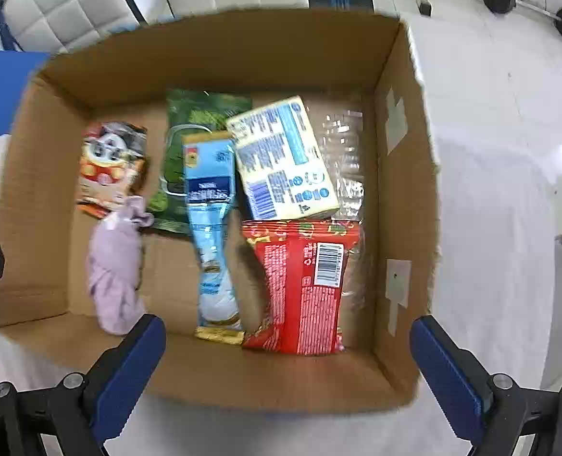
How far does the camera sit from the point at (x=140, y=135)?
24.8 cm.
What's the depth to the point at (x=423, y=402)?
19.3 cm.
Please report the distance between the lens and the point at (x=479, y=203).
22.0 cm.
